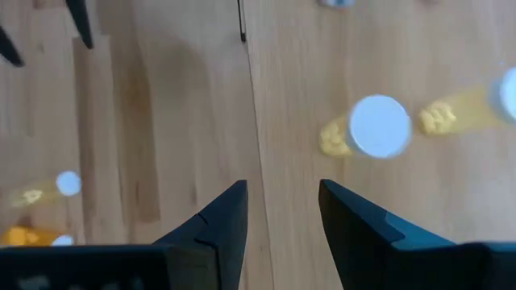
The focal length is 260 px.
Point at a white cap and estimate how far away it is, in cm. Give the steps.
Position in the image: (379, 124)
Endpoints: (348, 123), (411, 130)
Apparent size = √((411 - 348)² + (130 - 123)²) = 63 px
Real size ≈ 2.7 cm
Depth = focal length · real size / apparent size = 260 · 2.7 / 63 = 11.1 cm
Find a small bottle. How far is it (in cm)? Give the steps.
Position in the image: (43, 190)
Endpoints: (43, 180), (47, 200)
Apparent size = √((47 - 43)² + (200 - 180)²) = 20 px
Real size ≈ 2.3 cm
Depth = focal length · real size / apparent size = 260 · 2.3 / 20 = 29.9 cm
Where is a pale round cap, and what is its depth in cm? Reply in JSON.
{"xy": [65, 238], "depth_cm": 28.8}
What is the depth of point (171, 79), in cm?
30.9
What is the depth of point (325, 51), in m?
0.171
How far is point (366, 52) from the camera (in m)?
0.172
